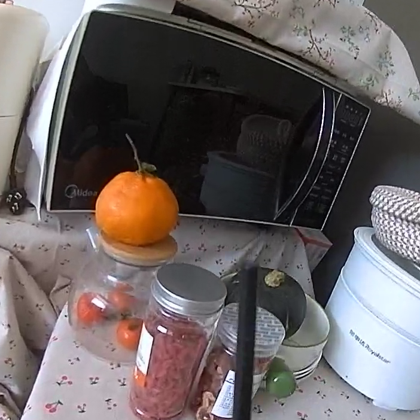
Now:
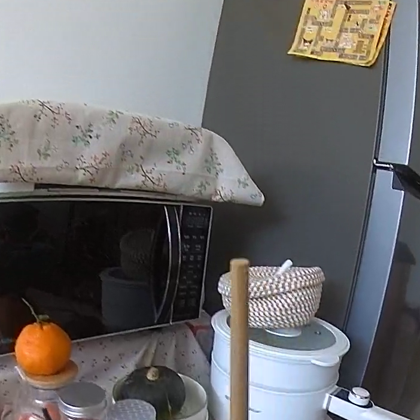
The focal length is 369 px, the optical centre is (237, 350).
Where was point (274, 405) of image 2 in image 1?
[406, 358]
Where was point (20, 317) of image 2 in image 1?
[112, 166]
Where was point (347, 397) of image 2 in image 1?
out of view
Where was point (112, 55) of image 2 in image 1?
out of view
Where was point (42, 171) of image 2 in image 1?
out of view
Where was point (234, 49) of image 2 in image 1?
out of view
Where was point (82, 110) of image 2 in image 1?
out of view
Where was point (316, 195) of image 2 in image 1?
out of view
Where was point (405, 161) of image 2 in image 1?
out of view
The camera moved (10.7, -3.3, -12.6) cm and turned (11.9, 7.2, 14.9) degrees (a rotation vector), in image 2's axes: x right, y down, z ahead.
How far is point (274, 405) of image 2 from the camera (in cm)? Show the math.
In image 1: (406, 358)
Lens distortion: too large to triangulate
Depth ≈ 56.0 cm
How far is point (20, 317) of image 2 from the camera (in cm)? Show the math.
In image 1: (112, 166)
Lens distortion: too large to triangulate
Depth ≈ 50.2 cm
